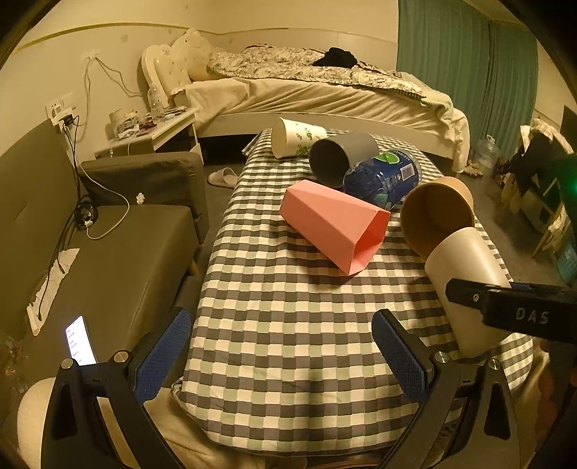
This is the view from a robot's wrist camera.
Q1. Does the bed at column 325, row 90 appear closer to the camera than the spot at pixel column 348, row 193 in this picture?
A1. no

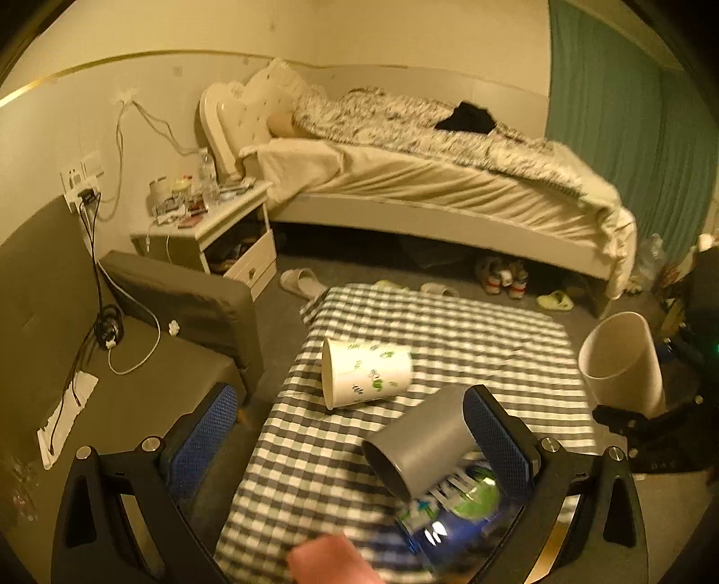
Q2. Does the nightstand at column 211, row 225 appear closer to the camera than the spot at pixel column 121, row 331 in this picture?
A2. no

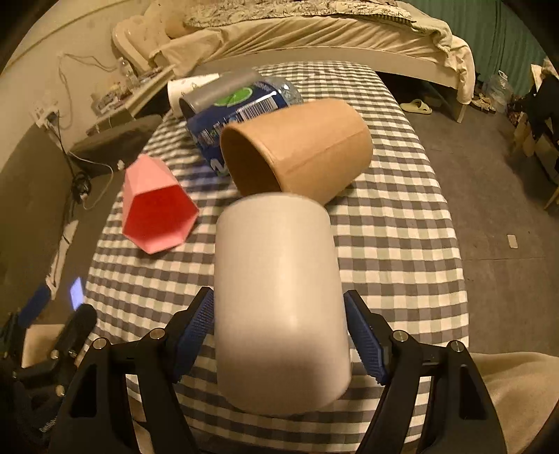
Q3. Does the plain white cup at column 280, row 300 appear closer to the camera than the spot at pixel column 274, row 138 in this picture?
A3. yes

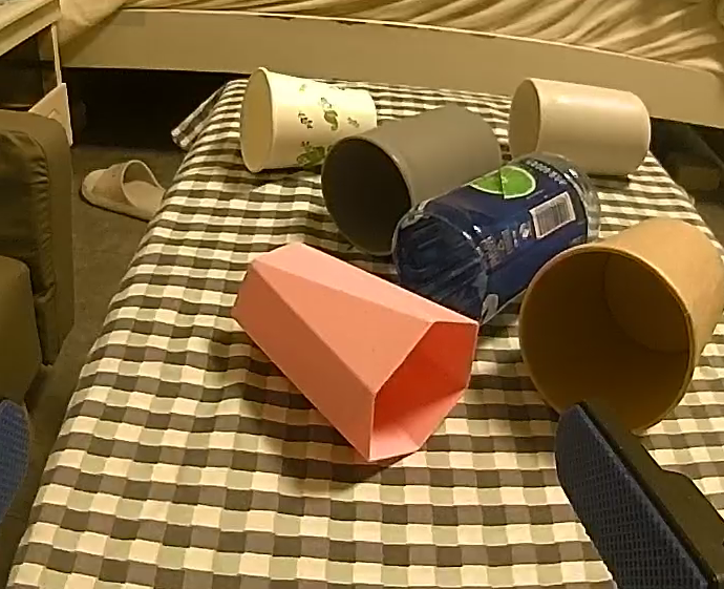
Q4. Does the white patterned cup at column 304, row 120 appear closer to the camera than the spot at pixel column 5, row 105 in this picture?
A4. yes

